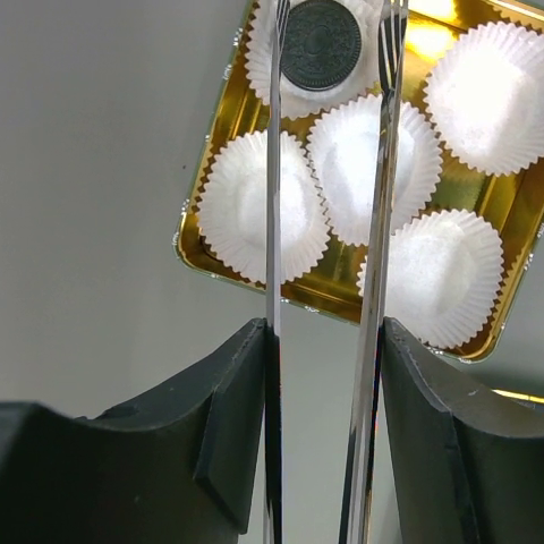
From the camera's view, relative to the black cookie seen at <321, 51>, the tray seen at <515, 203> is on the right.
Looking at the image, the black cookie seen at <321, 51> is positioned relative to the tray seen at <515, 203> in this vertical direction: up.
